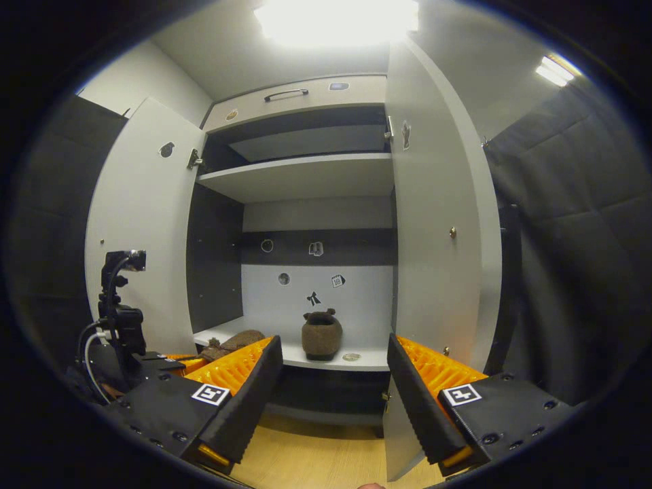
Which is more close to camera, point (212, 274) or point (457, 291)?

Should be point (457, 291).

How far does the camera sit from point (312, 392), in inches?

That's 18.1 in.

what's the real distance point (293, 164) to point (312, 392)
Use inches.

Roughly 25.5 in.

